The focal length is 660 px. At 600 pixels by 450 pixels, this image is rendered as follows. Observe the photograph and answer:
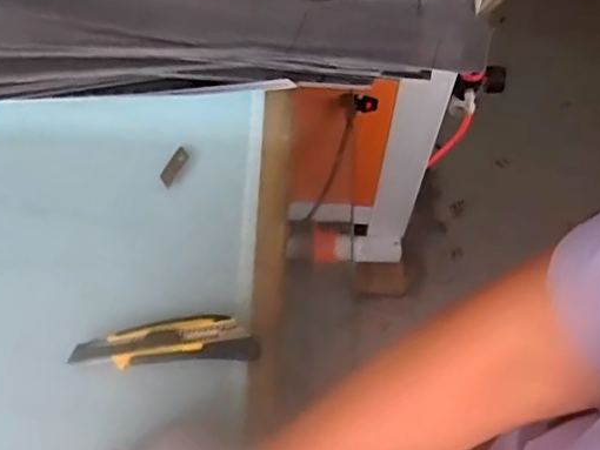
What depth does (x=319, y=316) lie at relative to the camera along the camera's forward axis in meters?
1.405

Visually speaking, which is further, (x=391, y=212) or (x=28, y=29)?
(x=391, y=212)

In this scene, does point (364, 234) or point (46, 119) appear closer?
point (46, 119)

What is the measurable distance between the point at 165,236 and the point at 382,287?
0.871 m

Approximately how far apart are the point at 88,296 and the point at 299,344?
0.793 meters

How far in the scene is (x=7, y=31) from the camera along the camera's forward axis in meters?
0.723

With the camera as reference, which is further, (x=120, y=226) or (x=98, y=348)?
(x=120, y=226)

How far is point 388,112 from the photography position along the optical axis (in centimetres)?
114.1

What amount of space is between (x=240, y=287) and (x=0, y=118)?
32.0 cm

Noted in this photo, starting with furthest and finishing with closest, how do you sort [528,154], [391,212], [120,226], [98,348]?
[528,154] → [391,212] → [120,226] → [98,348]

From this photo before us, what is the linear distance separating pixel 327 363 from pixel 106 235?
81.1cm

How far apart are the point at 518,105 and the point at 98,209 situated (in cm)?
140.7

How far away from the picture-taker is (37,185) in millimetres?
677

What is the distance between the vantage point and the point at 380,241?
1409 millimetres

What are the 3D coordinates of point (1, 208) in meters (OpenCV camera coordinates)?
(-0.304, -0.017, 0.669)

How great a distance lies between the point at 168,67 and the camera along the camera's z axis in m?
0.697

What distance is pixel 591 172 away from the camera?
1843 millimetres

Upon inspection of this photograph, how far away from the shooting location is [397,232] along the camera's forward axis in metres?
1.414

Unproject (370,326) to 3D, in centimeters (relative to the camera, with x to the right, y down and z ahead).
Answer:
(15.1, 21.8, 142.3)

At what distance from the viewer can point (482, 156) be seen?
1.720 meters

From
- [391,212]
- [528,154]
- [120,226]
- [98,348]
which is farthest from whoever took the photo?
[528,154]

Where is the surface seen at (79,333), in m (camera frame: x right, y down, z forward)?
(-0.205, 0.101, 0.610)

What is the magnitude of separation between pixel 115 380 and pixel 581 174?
1.593m
